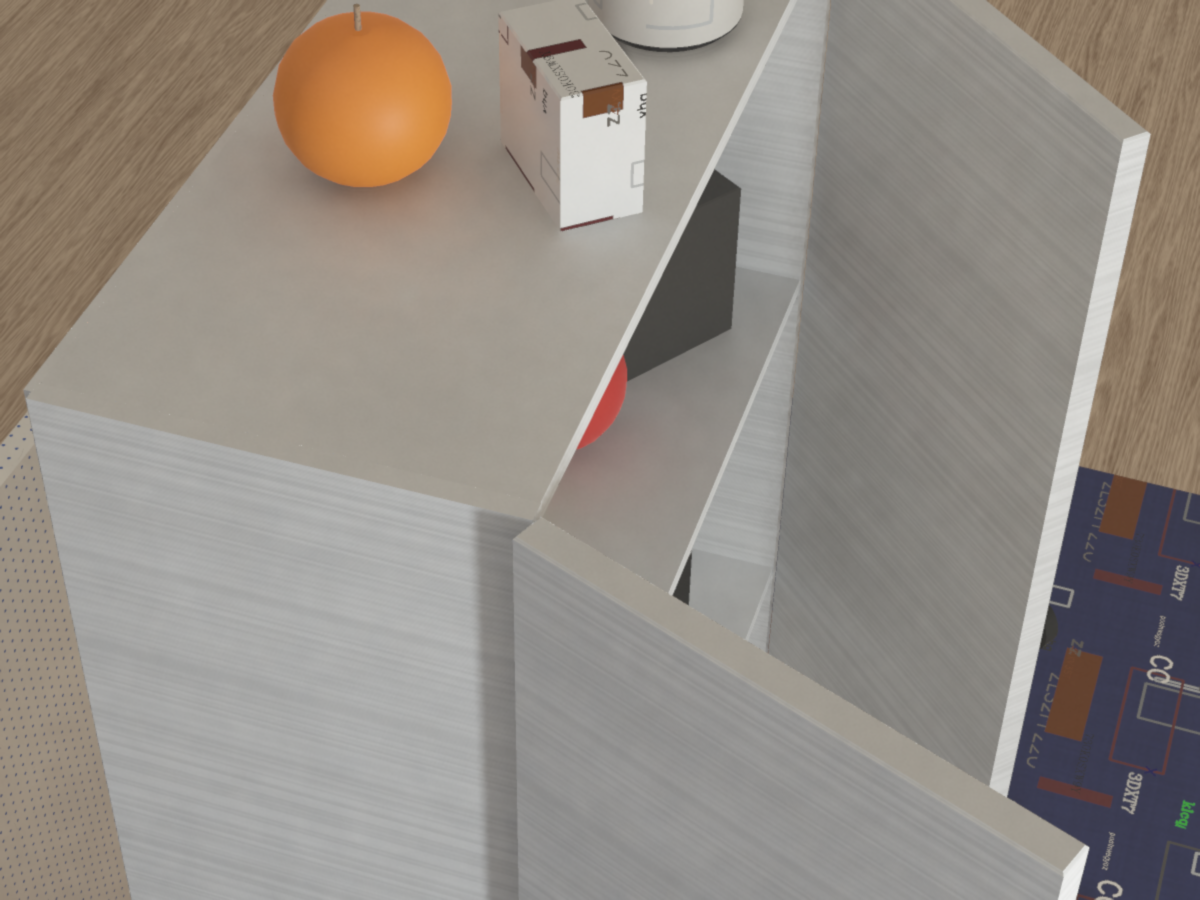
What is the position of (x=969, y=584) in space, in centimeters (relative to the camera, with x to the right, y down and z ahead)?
(18.5, 6.7, 113.6)

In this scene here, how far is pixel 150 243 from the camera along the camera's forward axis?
850mm

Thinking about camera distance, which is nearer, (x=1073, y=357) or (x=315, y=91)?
(x=315, y=91)

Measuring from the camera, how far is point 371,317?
2.691ft

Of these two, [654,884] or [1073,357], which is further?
[1073,357]

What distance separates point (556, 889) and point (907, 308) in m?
0.384

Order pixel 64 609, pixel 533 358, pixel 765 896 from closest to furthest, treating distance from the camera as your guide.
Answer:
1. pixel 765 896
2. pixel 533 358
3. pixel 64 609

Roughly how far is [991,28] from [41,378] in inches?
16.99

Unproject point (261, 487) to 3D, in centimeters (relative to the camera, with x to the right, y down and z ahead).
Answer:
(-11.6, 1.3, 77.6)

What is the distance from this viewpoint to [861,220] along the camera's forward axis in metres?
1.116

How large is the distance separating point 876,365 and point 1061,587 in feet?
1.778

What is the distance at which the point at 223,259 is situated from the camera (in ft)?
2.769

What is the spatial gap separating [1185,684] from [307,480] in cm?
96.0

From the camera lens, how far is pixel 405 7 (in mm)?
974

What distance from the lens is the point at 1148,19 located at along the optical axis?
366.4 centimetres

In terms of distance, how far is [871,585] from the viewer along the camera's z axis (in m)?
1.234

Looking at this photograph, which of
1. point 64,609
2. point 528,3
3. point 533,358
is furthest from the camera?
point 64,609

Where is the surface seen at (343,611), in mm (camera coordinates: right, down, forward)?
(-91, 57, 806)

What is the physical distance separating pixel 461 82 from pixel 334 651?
0.829 ft

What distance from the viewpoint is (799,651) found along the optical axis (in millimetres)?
1346

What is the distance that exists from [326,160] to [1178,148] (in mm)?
2753

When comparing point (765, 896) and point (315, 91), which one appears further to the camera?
point (315, 91)

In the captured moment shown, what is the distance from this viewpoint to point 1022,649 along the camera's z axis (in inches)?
43.93
